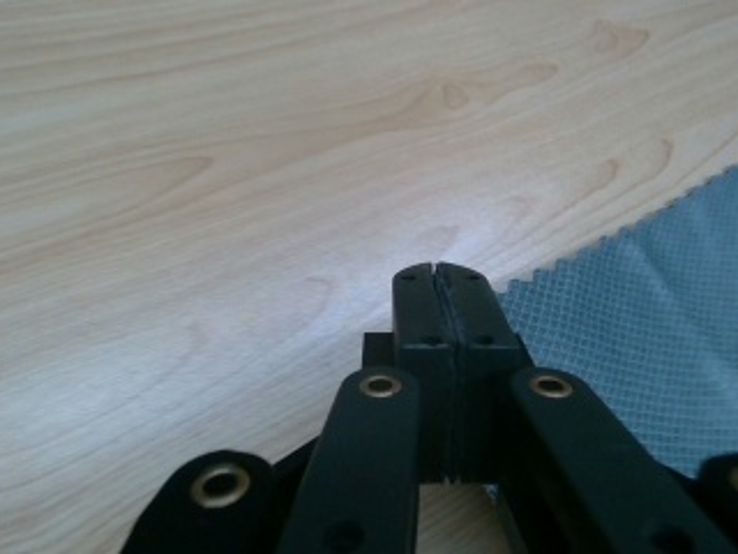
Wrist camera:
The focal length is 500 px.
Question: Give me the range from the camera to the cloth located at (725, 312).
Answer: 176mm

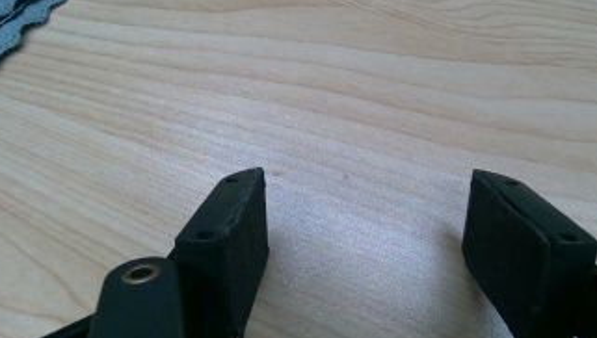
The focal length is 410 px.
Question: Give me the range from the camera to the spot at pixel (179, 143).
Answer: 128mm

